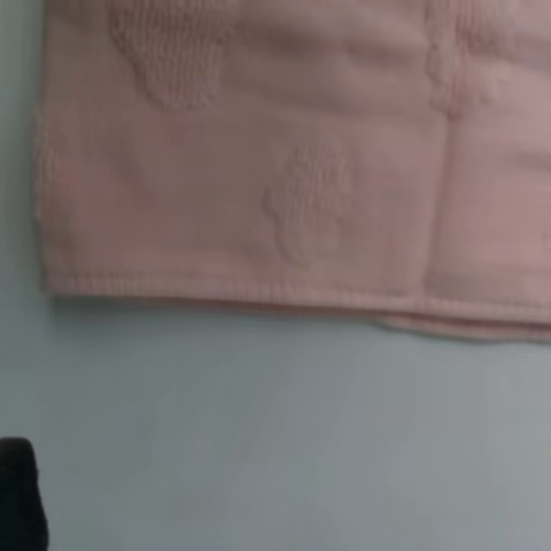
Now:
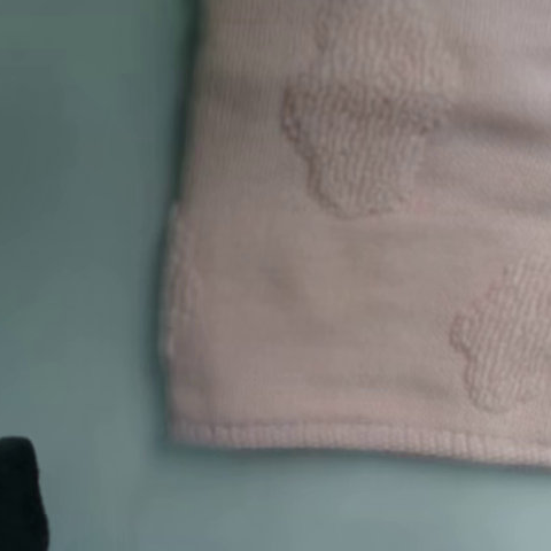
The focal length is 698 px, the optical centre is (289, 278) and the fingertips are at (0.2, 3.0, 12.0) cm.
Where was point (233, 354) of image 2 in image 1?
[88, 219]
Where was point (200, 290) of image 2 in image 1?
[58, 167]
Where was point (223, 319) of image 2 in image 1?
[78, 190]
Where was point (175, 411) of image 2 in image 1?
[44, 266]
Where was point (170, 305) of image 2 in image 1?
[35, 179]
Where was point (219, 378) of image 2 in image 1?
[79, 238]
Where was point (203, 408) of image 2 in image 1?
[67, 262]
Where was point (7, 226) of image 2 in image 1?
out of view
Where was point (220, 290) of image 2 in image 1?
[76, 168]
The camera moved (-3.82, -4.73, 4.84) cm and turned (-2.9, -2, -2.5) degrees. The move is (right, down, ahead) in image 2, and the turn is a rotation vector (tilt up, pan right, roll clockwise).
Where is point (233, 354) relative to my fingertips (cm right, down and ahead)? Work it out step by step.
Match in image 1: (88, 219)
Lens distortion: small
Without the rotation = (88, 219) rotated by (2.9, 2, 2.5) degrees = (117, 176)
Shift in y = 176 - 354 = -178 px
Pixels from centre = 176 - 278 = -102 px
Depth = (focal length * move down - pixels from centre * move ahead) / shift = (698 * (-4.73) - (-102) * 4.84) / (-178) = (-3301.54 - (-493.68)) / (-178) = -2807.86 / (-178) = 15.8 cm
Right of the camera = (x - centre x) * depth / focal length = (233 - 289) * 15.8 / 698 = -1.3 cm
Down from the camera = (y - centre y) * depth / focal length = (354 - 278) * 15.8 / 698 = 1.7 cm
Offset = (right, down, depth) - fingertips = (-1.3, 1.7, 15.8) - (0.2, 3.0, 12.0) = (-1.5, -1.3, 3.8) cm
Between the fingers? no
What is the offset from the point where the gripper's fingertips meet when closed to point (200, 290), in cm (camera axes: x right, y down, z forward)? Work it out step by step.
Match in image 1: (58, 167)
Lens distortion: small
Without the rotation = (58, 167) rotated by (2.9, 2, 2.5) degrees = (88, 122)
Shift in y = 122 - 290 = -168 px
Pixels from centre = 122 - 278 = -156 px
Depth = (focal length * move down - pixels from centre * move ahead) / shift = (698 * (-4.73) - (-156) * 4.84) / (-168) = (-3301.54 - (-755.04)) / (-168) = -2546.5 / (-168) = 15.2 cm
Right of the camera = (x - centre x) * depth / focal length = (200 - 289) * 15.2 / 698 = -1.9 cm
Down from the camera = (y - centre y) * depth / focal length = (290 - 278) * 15.2 / 698 = 0.3 cm
Offset = (right, down, depth) - fingertips = (-1.9, 0.3, 15.2) - (0.2, 3.0, 12.0) = (-2.1, -2.7, 3.2) cm
Between the fingers? no
